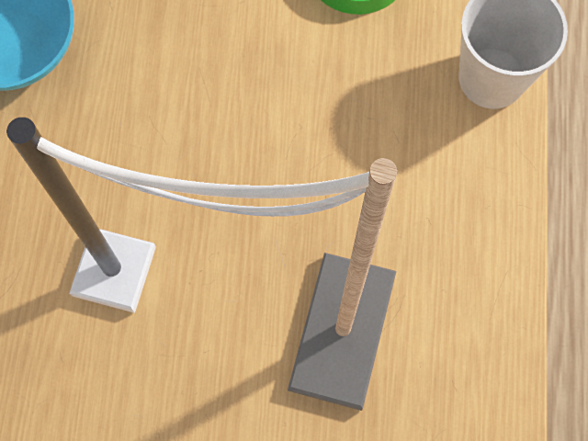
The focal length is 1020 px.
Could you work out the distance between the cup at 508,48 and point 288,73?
19.1 centimetres
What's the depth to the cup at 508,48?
88.3 centimetres
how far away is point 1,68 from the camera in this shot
88.3 centimetres
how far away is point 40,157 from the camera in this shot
56.6 centimetres
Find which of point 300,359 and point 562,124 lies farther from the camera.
point 562,124
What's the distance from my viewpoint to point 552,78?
182.3 centimetres
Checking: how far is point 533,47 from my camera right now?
85.5 centimetres
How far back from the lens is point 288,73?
88.8 centimetres
